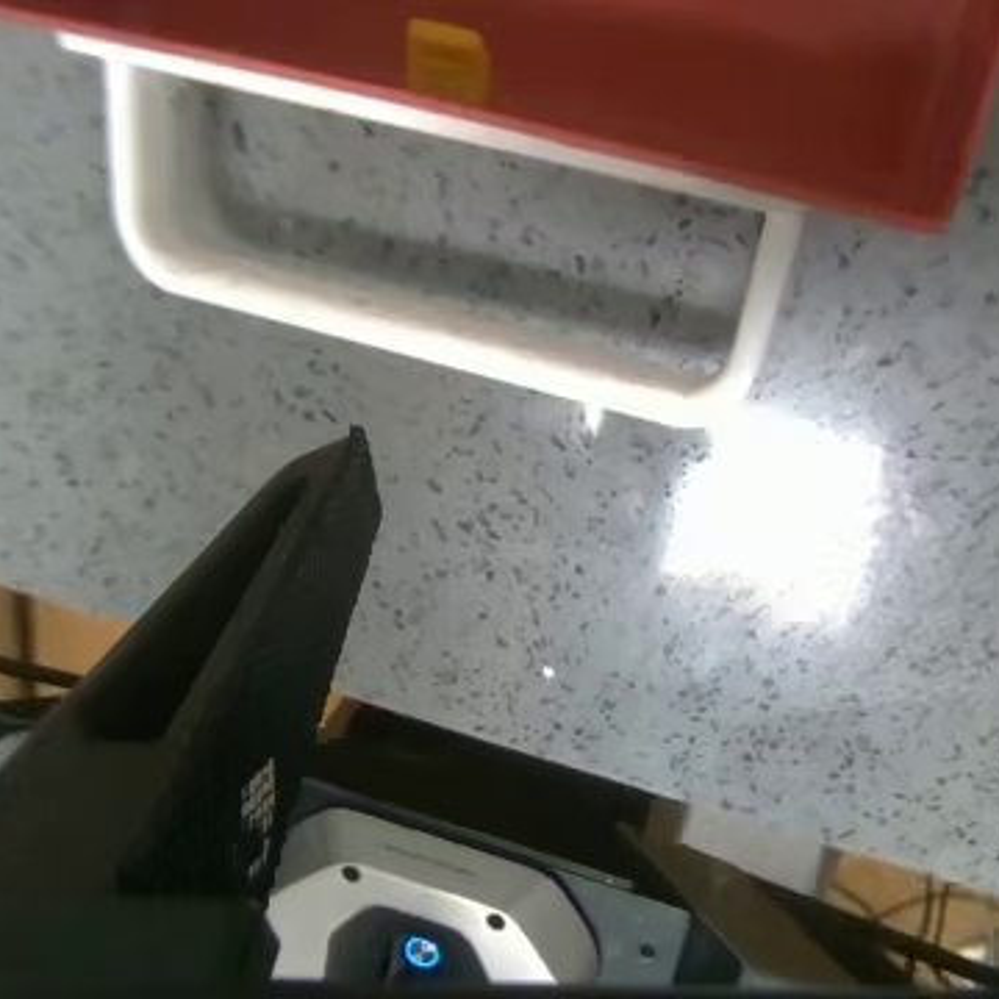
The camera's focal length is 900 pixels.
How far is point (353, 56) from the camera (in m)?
0.208
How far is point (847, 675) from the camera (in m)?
0.245
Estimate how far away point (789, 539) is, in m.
0.234
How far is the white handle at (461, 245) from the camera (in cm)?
19.6
